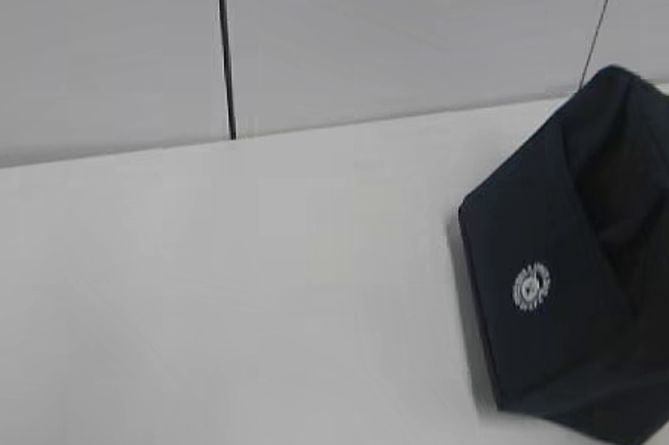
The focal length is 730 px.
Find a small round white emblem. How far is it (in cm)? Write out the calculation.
Location: (532, 284)
Edges: (517, 305), (546, 267)
Size in the image = sqrt((546 - 517)^2 + (305 - 267)^2) = 48 px
Physical size: about 3.6 cm
Distance = focal length * physical size / size in the image = 730 * 3.6 / 48 = 54.8 cm
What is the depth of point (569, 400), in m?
0.504
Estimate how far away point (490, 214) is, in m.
0.614
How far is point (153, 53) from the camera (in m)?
0.658
